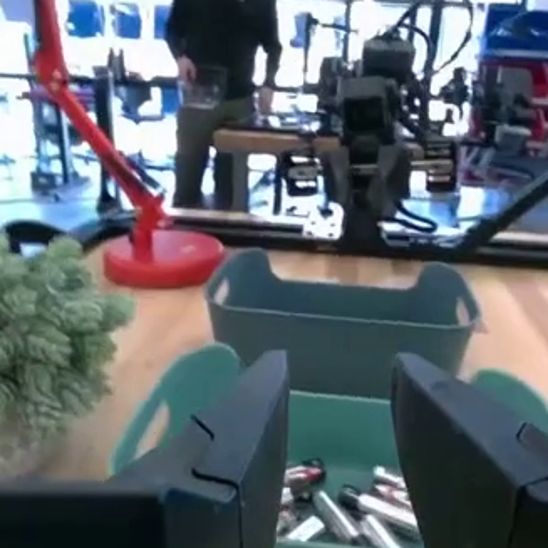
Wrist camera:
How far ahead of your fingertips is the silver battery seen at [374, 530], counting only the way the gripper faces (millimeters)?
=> ~124 millimeters.
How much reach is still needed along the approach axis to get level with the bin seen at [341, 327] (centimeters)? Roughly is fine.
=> ~25 centimeters.
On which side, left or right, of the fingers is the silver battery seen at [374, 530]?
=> Right.
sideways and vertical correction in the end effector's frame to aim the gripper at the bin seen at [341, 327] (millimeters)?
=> 21 millimeters right, then 103 millimeters down.
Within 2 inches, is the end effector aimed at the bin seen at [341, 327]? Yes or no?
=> No.
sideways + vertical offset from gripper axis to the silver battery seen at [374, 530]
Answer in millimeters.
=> 30 millimeters right, then 159 millimeters down.
